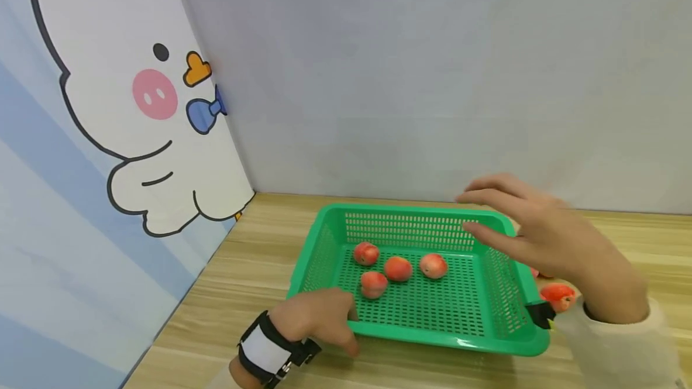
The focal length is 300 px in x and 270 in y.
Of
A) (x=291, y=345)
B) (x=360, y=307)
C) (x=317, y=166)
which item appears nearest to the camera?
(x=291, y=345)

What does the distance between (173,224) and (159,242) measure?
0.131ft

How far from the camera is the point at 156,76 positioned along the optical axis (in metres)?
0.494

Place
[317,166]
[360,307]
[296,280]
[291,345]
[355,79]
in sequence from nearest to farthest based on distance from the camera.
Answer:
1. [291,345]
2. [296,280]
3. [360,307]
4. [355,79]
5. [317,166]

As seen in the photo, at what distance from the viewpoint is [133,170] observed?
18.15 inches

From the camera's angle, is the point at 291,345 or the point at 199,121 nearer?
the point at 291,345

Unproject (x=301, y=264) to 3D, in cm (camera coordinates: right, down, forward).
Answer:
(-7.4, 12.7, 48.8)

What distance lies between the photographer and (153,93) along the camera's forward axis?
19.12 inches

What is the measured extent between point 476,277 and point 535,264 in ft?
0.991

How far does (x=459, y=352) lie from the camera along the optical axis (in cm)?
45.1

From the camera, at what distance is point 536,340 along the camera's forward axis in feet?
1.222

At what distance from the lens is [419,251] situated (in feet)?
1.985

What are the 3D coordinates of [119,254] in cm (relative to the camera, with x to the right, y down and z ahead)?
(-34.3, 10.2, 45.2)

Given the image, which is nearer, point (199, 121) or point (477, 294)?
point (477, 294)

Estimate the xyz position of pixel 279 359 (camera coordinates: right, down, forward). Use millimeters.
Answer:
(-74, 202, 330)

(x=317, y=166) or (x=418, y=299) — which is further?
(x=317, y=166)

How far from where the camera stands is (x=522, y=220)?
27.8 centimetres

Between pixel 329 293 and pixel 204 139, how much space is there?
43.4cm

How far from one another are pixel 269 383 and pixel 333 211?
315 mm

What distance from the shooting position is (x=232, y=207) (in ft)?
2.318

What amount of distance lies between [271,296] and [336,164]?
36.3 centimetres

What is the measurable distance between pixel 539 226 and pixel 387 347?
0.327 metres

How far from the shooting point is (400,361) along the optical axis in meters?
0.449
